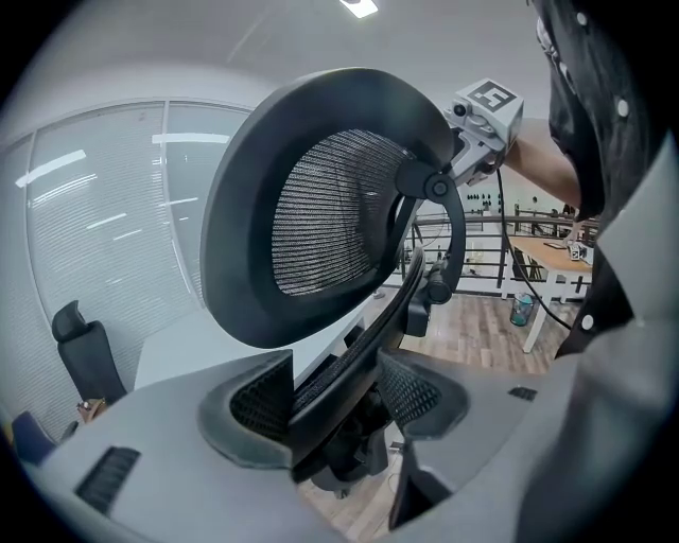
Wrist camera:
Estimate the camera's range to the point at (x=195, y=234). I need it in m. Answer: 0.837 metres.
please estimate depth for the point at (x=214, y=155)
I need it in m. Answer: 0.844 metres.
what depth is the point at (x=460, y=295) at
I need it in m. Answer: 1.669 metres.
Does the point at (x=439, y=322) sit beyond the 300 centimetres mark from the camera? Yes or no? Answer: No.
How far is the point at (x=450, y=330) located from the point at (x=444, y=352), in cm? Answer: 28.9 centimetres.
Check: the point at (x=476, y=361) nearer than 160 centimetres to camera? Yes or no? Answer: Yes.
